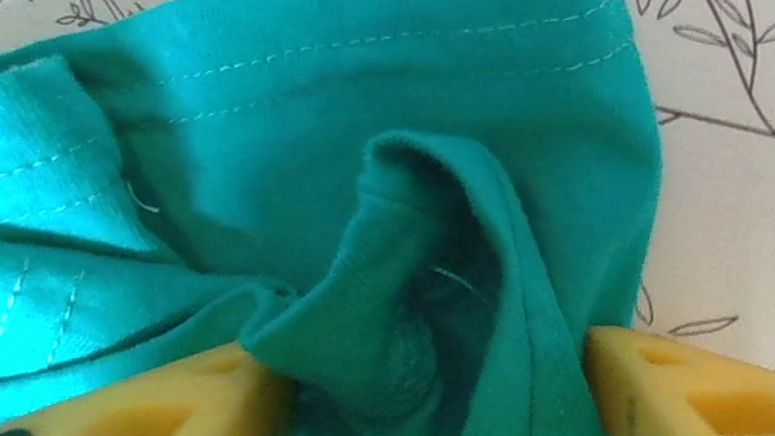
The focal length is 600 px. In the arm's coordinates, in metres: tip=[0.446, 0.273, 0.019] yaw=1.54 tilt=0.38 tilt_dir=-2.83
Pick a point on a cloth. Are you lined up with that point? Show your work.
Cloth: pixel (375, 169)
Spot straight below the gripper: (440, 358)
Error right in the picture ≈ -0.007 m
Error up in the picture ≈ 0.032 m
Picture right, in the arm's axes = (cos(yaw), sin(yaw)) = (cos(1.54), sin(1.54)) = (0.031, 1.000)
Picture up, in the arm's axes = (-sin(yaw), cos(yaw)) = (-1.000, 0.031)
Move = error right × picture right + error up × picture up = -0.007 × (0.031, 1.000) + 0.032 × (-1.000, 0.031) = (-0.032, -0.006) m
Target = tip + move = (0.446, 0.273) + (-0.032, -0.006) = (0.414, 0.267) m
Length of the move = √((-0.032)² + (-0.006)²) = 0.033 m
Lined up (within 0.02 m)? 0.033 ≥ 0.02, so no
